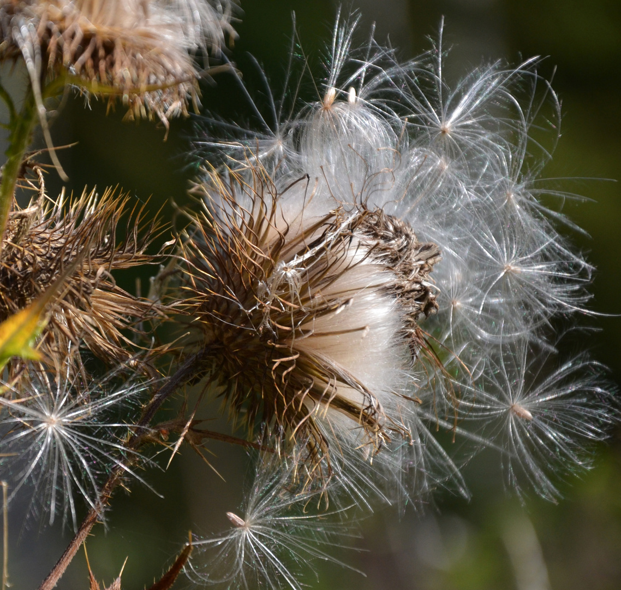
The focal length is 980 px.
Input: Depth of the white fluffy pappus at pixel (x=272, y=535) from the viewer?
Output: 12.1cm.
